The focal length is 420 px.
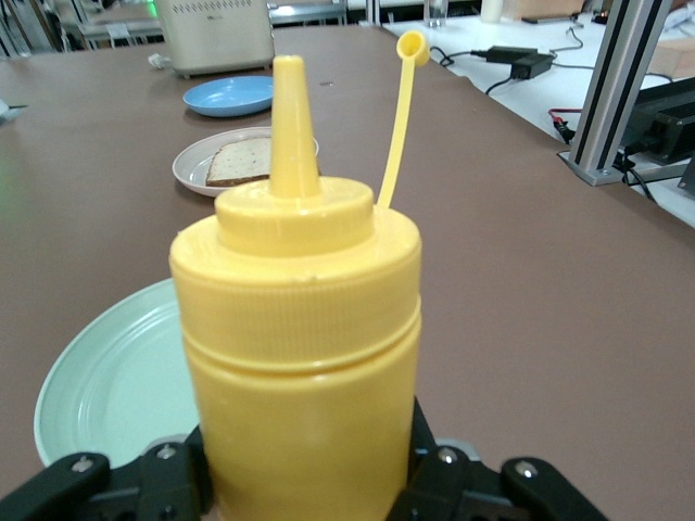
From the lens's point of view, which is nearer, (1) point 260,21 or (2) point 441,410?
(2) point 441,410

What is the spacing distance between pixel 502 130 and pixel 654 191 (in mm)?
235

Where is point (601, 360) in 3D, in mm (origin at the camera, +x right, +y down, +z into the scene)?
(185, 73, 308)

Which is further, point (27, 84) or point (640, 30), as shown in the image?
point (27, 84)

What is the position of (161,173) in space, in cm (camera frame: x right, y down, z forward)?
(-27.2, -12.9, 60.2)

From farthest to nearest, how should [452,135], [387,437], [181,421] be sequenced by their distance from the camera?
[452,135]
[181,421]
[387,437]

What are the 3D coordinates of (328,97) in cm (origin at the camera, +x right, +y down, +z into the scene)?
(-4.3, -32.7, 82.9)

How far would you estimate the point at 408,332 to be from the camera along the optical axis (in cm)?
9.3

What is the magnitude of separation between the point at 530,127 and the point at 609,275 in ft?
1.17

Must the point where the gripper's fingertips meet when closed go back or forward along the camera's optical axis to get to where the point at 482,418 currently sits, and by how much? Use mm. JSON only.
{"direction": "forward", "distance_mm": 113}

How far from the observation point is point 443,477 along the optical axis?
0.337 ft

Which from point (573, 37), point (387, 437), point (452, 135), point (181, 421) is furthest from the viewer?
point (573, 37)

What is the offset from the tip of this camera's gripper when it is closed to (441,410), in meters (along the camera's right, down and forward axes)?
(0.073, 0.041, 0.119)

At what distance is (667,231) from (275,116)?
18.91 inches

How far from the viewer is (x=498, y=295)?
0.37 meters

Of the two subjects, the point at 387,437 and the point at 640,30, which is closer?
the point at 387,437

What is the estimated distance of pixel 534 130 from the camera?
25.38 inches

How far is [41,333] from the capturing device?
14.25 inches

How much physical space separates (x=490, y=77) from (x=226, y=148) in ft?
1.93

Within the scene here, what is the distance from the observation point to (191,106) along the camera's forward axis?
2.502 ft

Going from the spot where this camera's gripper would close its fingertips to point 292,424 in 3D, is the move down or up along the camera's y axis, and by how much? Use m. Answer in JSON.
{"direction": "up", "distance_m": 0.027}

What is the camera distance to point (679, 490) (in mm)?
236

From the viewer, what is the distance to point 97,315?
377mm

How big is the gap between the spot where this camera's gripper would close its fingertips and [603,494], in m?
0.19

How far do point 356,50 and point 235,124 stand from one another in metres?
0.56

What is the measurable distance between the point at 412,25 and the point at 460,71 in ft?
1.94

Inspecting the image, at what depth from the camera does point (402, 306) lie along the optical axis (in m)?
0.09
